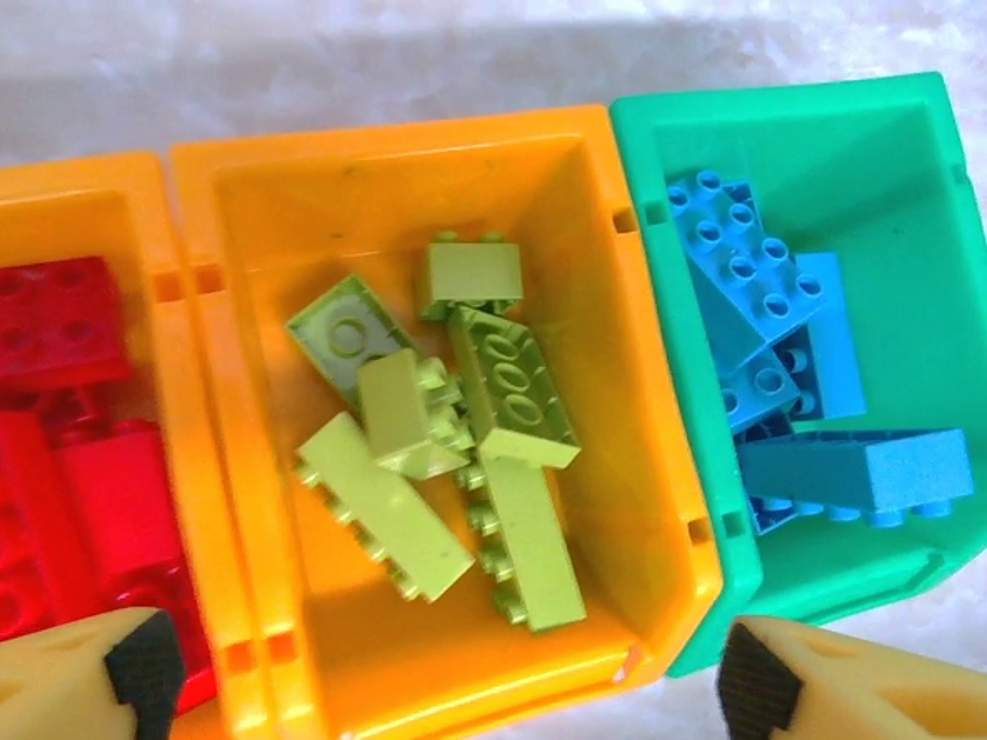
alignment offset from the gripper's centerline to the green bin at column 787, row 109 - 4.1 inches right, 2.6 inches up.
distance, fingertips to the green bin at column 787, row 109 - 7.6 inches.
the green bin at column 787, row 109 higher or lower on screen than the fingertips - Higher.
